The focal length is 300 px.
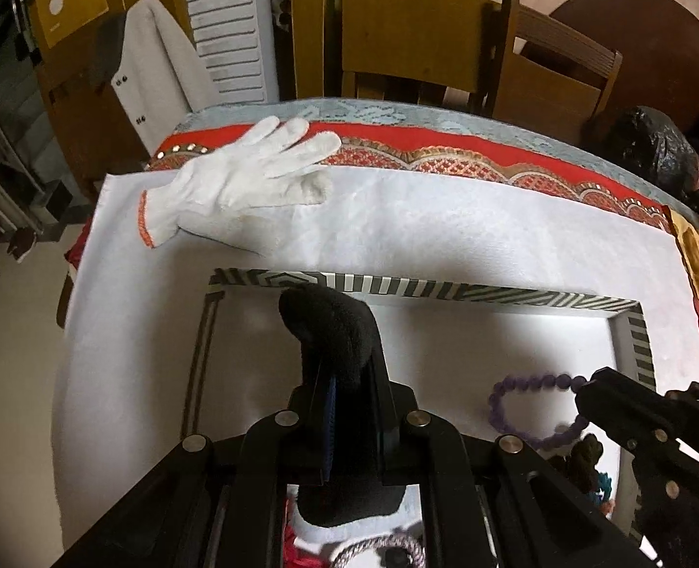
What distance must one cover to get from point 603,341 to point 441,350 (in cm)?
16.0

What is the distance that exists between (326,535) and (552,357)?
19.5 centimetres

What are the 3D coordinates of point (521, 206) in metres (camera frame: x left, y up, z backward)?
(-0.165, 0.074, -0.248)

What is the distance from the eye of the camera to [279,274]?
164mm

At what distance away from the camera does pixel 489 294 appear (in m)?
0.171

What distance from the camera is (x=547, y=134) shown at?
0.601 metres

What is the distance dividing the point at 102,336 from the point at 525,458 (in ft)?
0.878

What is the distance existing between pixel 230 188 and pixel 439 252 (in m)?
0.176

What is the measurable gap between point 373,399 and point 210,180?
22.7 centimetres

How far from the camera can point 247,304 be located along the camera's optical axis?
7.38 inches

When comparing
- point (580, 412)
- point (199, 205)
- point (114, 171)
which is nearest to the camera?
point (580, 412)

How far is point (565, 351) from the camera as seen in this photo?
0.600ft

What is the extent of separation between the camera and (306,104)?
1.005 ft

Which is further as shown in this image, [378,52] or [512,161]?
[378,52]

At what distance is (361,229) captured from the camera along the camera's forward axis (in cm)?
22.4

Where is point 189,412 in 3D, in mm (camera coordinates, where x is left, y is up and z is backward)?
(84, -67, -132)

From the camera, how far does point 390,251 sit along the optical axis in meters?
0.217

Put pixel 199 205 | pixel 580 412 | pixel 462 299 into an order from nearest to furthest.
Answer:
1. pixel 580 412
2. pixel 462 299
3. pixel 199 205

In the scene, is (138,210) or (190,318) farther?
(138,210)

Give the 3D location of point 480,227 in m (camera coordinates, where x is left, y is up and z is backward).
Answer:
(-0.110, 0.047, -0.233)

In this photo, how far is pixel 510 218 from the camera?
0.240 metres

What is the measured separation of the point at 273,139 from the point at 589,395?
30.2 cm
